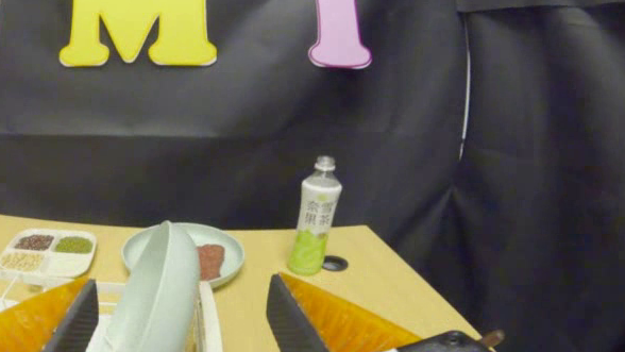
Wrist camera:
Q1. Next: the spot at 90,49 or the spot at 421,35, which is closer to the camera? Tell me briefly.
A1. The spot at 90,49 is closest.

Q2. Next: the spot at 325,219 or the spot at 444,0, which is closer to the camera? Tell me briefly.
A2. The spot at 325,219 is closest.

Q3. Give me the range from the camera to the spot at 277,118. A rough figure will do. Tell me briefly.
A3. 76 centimetres from the camera.

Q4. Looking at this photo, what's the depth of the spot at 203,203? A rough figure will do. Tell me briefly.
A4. About 75 centimetres.

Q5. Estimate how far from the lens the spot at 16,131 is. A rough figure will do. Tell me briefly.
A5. About 53 centimetres from the camera.

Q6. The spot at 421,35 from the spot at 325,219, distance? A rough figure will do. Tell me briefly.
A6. Around 67 centimetres.

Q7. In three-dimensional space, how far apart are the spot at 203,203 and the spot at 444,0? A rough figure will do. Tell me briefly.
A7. The distance is about 96 centimetres.

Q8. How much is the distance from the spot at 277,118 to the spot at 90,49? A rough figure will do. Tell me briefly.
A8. Close to 45 centimetres.

